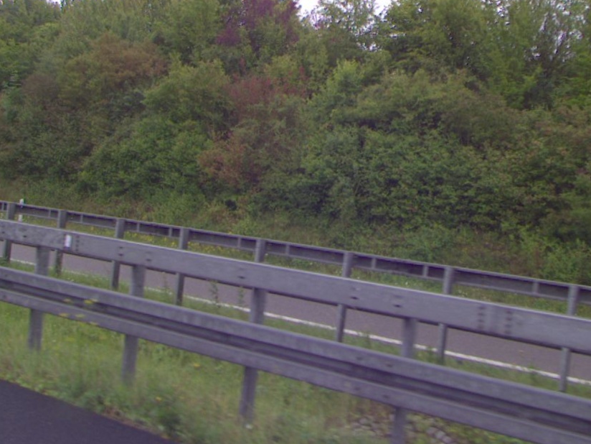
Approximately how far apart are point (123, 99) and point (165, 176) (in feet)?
16.4

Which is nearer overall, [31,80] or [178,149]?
[178,149]

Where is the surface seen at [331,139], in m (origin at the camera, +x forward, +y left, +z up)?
(24.97, -1.27, 2.81)

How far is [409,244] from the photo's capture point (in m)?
22.7

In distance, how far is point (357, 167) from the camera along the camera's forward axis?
23.7 m

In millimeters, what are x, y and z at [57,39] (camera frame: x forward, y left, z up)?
(40135, 13211, 9776)

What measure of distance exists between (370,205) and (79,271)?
44.3 feet

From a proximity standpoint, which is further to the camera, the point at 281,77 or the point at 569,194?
the point at 281,77

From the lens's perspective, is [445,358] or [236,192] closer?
[445,358]

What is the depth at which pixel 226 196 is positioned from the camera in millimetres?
27251

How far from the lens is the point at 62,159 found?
107ft

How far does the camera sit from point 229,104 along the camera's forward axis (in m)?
30.0

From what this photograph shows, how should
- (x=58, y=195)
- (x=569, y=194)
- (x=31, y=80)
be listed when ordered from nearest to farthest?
(x=569, y=194), (x=58, y=195), (x=31, y=80)

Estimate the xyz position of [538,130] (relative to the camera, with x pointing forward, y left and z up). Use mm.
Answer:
(22289, -7753, 2813)

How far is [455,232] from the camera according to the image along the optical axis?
22.4m

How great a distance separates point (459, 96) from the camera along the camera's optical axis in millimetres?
23058

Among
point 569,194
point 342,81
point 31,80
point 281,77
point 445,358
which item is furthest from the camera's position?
point 31,80

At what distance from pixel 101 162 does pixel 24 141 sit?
210 inches

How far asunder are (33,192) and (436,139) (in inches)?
739

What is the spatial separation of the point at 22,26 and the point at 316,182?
83.9 feet

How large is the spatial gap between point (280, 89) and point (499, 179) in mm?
10286

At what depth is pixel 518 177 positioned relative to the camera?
21.6 metres

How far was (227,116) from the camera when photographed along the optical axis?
1267 inches
